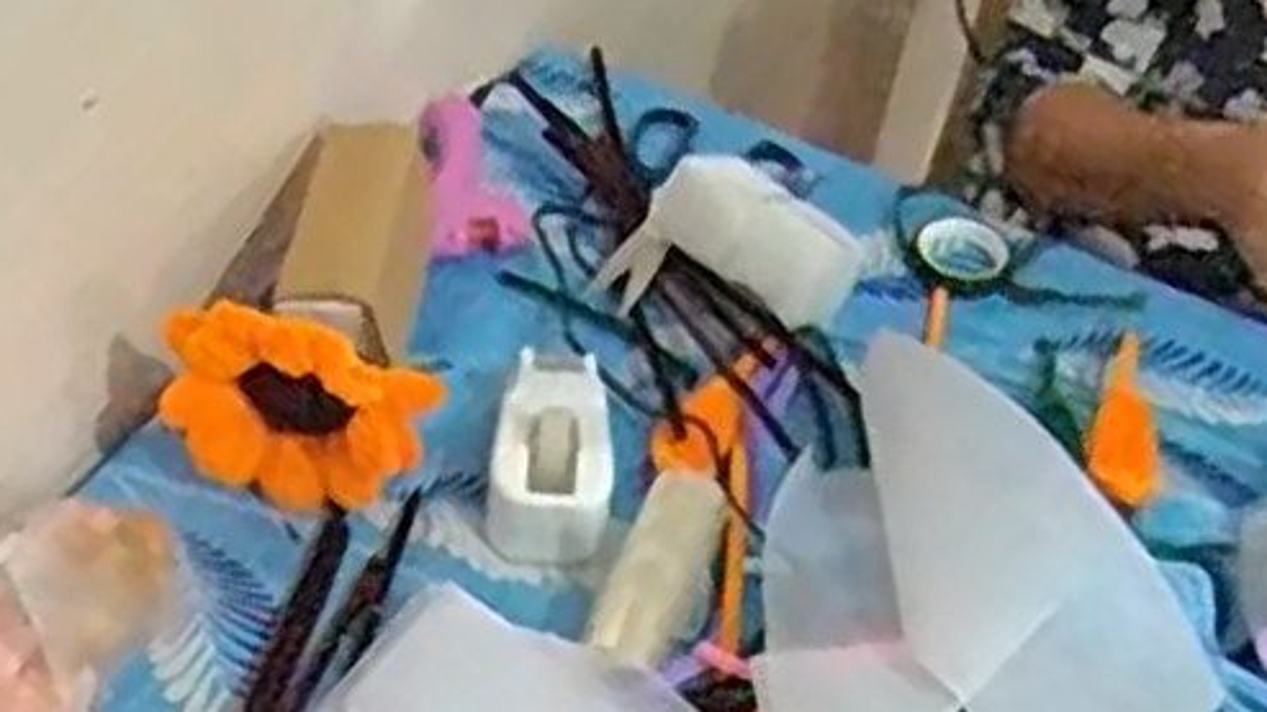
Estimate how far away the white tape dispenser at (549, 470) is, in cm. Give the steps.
Edges: (564, 352), (541, 565)
Real size ≈ 9.9 cm
Size in pixels = √((564 - 541)² + (565 - 352)²) = 214 px
Focal length ≈ 1760 px
Depth = focal length · real size / size in pixels = 1760 · 9.9 / 214 = 81.4 cm
